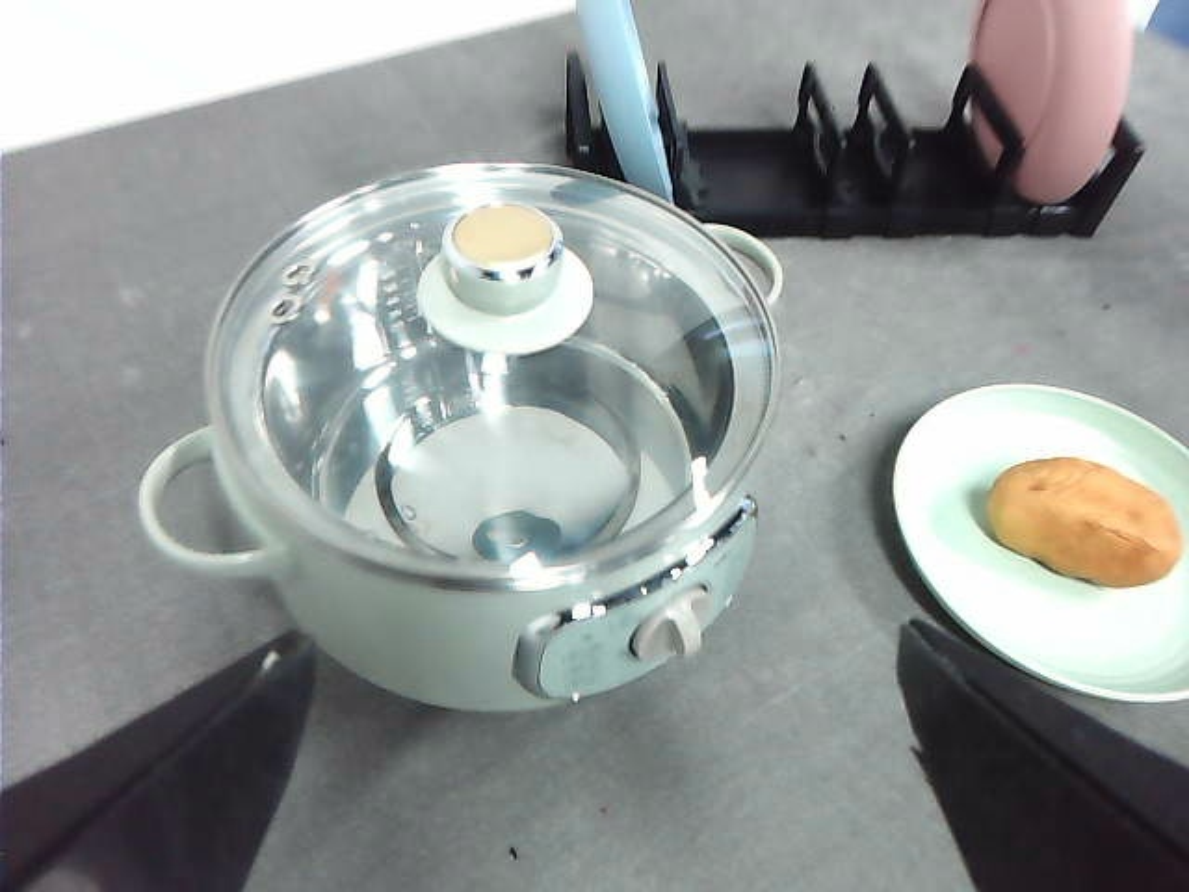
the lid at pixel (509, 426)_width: 237 millimeters
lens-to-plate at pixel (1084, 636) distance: 455 millimeters
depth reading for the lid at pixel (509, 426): 472 millimeters
